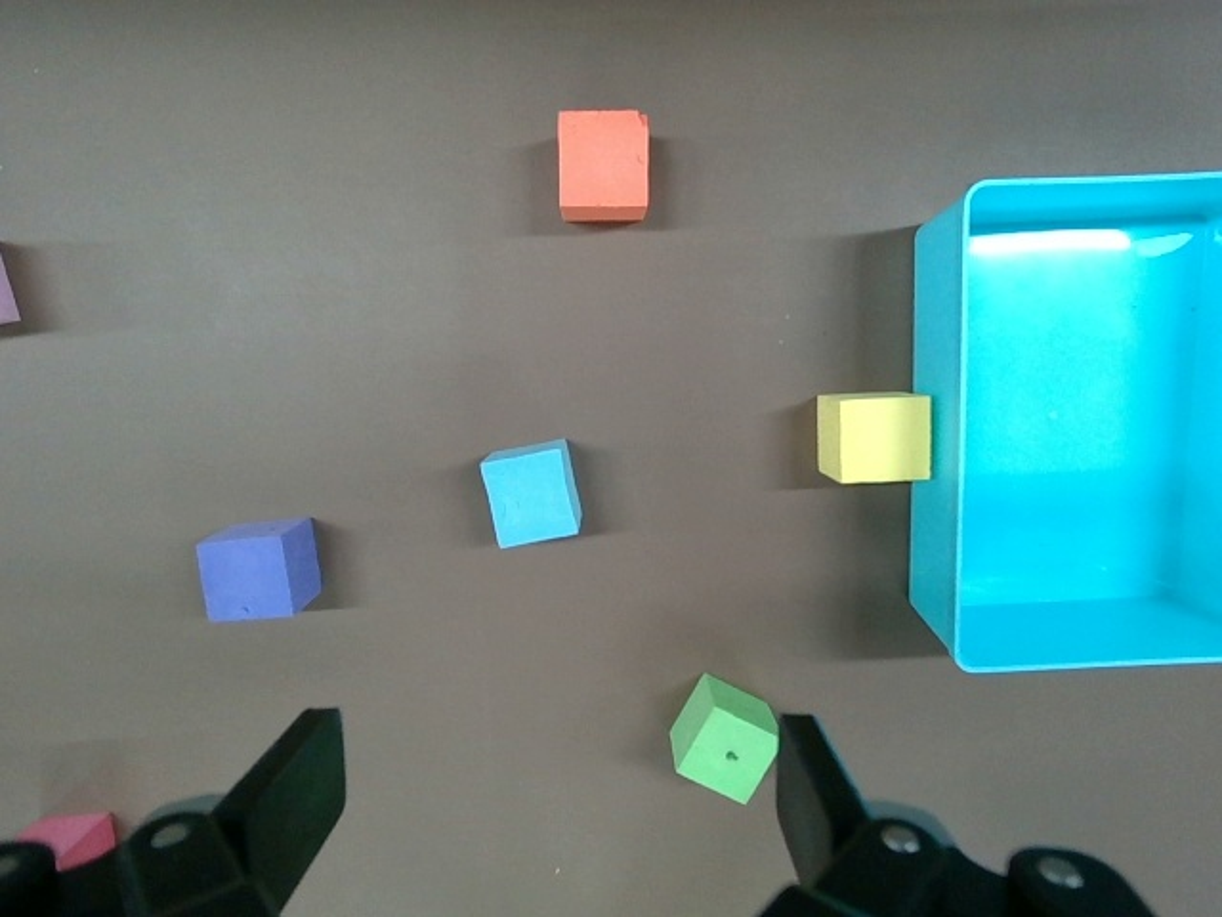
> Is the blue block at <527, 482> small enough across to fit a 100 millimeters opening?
yes
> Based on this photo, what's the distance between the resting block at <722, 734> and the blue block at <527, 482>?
236 millimeters
